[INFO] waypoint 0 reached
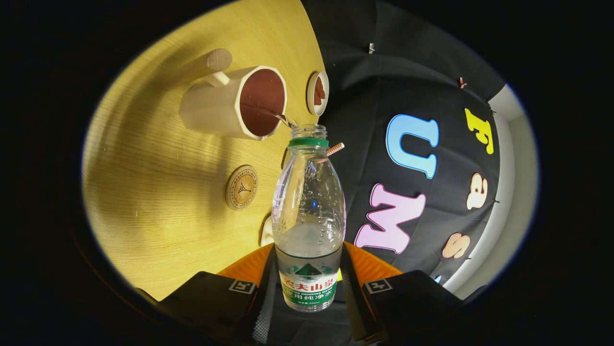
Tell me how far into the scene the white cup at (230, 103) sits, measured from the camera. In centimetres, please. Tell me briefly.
9 centimeters or so.

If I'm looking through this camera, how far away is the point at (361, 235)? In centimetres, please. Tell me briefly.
That's 64 centimeters.

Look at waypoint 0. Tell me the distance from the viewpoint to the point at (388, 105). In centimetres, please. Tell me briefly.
The camera is 62 centimeters from the point at (388, 105).

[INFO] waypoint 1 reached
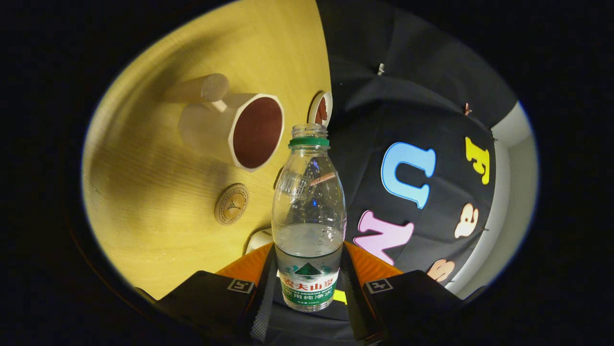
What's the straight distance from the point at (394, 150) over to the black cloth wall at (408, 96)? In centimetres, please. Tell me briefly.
About 44 centimeters, straight-line.

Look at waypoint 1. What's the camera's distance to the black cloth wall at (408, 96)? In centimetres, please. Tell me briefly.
Maybe 67 centimeters.

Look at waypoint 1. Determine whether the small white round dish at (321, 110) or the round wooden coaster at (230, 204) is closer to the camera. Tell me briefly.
Closer: the round wooden coaster

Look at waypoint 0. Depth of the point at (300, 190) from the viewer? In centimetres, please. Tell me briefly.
About 10 centimeters.

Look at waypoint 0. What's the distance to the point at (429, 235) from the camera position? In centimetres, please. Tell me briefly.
About 57 centimeters.

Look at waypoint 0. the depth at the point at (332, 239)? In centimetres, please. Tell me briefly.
It's roughly 10 centimeters from the lens.

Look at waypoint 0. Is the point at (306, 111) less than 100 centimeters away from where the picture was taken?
yes

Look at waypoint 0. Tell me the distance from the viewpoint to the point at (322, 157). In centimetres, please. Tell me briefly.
Depth: 11 centimeters.

